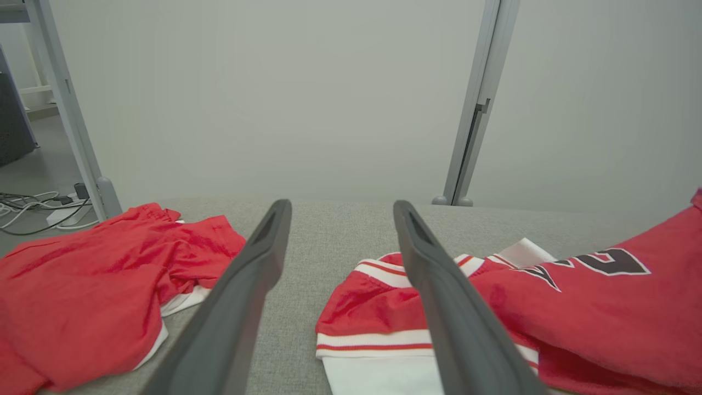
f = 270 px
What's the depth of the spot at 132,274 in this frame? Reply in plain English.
It's roughly 23.2 cm from the lens.
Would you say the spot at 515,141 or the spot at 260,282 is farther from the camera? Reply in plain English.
I think the spot at 515,141.
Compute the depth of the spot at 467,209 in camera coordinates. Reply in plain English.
Roughly 43.5 cm from the viewpoint.
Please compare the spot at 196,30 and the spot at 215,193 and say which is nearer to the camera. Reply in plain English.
The nearer one is the spot at 196,30.
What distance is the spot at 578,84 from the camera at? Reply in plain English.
Around 59.4 cm.
